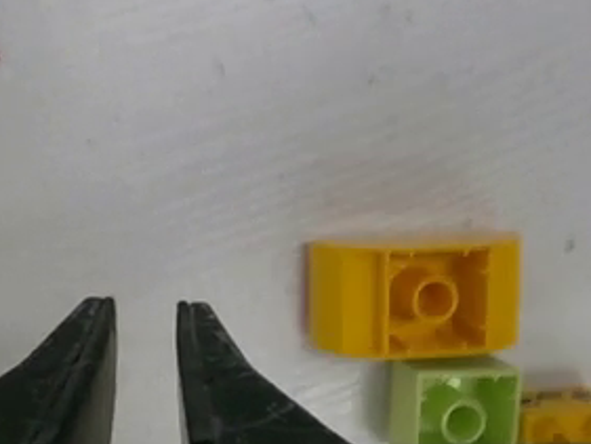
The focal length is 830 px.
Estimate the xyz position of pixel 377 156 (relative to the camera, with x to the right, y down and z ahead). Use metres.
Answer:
(0.024, -0.019, 0.251)

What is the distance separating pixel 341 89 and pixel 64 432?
17.0 cm

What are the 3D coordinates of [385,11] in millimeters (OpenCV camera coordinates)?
(26, -61, 246)

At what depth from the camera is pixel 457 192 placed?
0.849 ft

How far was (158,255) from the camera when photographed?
238 millimetres

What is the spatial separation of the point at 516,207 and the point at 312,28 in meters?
0.084

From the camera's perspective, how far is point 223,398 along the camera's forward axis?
0.313ft

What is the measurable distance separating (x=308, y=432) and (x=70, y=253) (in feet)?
0.522

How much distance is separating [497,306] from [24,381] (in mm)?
171

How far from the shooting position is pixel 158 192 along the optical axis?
0.772 ft

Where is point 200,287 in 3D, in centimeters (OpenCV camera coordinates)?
(-2.8, 1.9, 24.2)

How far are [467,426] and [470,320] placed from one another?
0.102 ft

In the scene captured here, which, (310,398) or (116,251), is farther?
(310,398)

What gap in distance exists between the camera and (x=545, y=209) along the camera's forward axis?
0.267m

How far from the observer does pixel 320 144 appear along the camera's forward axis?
0.246 m

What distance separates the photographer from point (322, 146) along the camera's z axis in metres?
0.246

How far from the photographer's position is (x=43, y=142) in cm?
22.5

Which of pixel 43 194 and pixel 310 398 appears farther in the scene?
pixel 310 398

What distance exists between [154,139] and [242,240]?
0.039m

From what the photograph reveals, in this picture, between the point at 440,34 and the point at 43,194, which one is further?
the point at 440,34

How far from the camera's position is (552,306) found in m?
0.272
